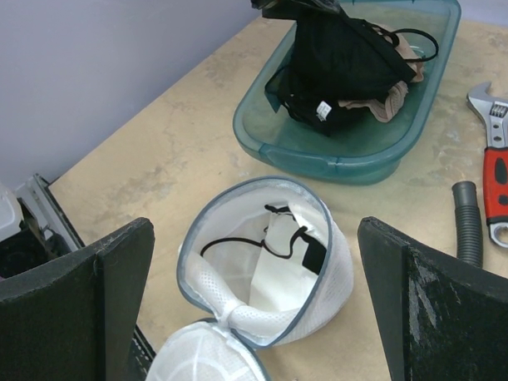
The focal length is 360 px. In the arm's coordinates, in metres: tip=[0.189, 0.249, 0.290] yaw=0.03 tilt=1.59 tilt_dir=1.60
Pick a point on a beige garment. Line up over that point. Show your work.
Beige garment: at (383, 110)
Going straight down, the gripper lands at: (347, 376)
Gap right in the picture: about 0.106 m
Gap up in the picture: about 0.333 m
Picture right, in the arm's axes = (cos(yaw), sin(yaw)) = (cos(0.03), sin(0.03)) = (1.000, 0.030)
Picture up, in the arm's axes = (-sin(yaw), cos(yaw)) = (-0.030, 1.000)
Move = gap right * picture right + gap up * picture up = 0.106 * (1.000, 0.030) + 0.333 * (-0.030, 1.000) = (0.096, 0.336) m
Goal = tip + move = (0.189, 0.249) + (0.096, 0.336) = (0.285, 0.585) m
Length of the move = sqrt(0.096^2 + 0.336^2) = 0.349 m
Lined up before moving (within 0.02 m)? 0.349 >= 0.02, so no
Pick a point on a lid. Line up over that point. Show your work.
Lid: at (202, 355)
Going straight down, the gripper lands at: (347, 376)
Gap right in the picture: about -0.137 m
Gap up in the picture: about 0.019 m
Picture right, in the arm's axes = (cos(yaw), sin(yaw)) = (cos(0.03), sin(0.03)) = (1.000, 0.030)
Picture up, in the arm's axes = (-sin(yaw), cos(yaw)) = (-0.030, 1.000)
Move = gap right * picture right + gap up * picture up = -0.137 * (1.000, 0.030) + 0.019 * (-0.030, 1.000) = (-0.138, 0.015) m
Goal = tip + move = (0.189, 0.249) + (-0.138, 0.015) = (0.051, 0.264) m
Length of the move = sqrt((-0.138)^2 + 0.015^2) = 0.139 m
Lined up before moving (within 0.02 m)? 0.139 >= 0.02, so no
